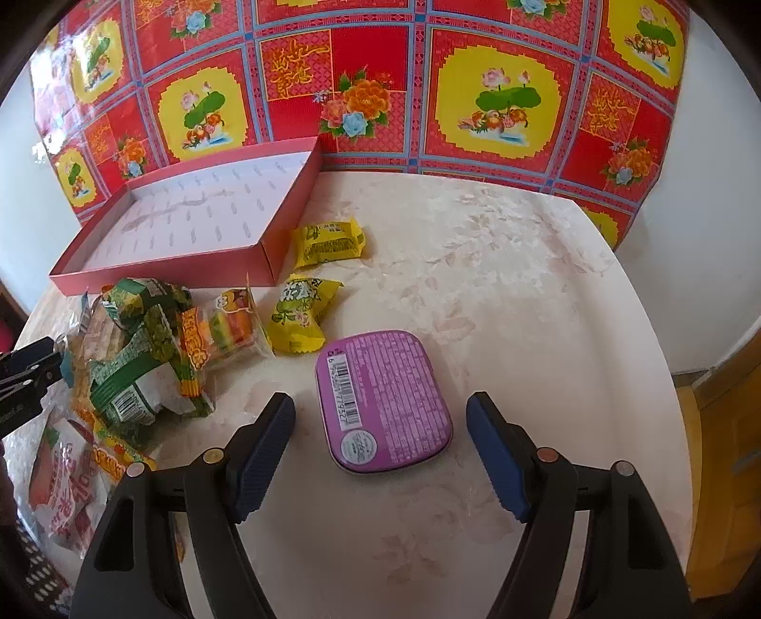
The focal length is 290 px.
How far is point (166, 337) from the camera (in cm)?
11.2
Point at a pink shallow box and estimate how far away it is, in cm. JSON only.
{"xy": [212, 220], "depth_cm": 21.0}
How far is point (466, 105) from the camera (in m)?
0.198
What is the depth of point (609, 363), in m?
0.122
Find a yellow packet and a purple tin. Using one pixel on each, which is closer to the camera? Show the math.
Yellow packet: at (294, 329), depth: about 13.2 cm
Purple tin: at (386, 417), depth: about 10.2 cm
Depths: 10.2 < 13.2
Closer: purple tin
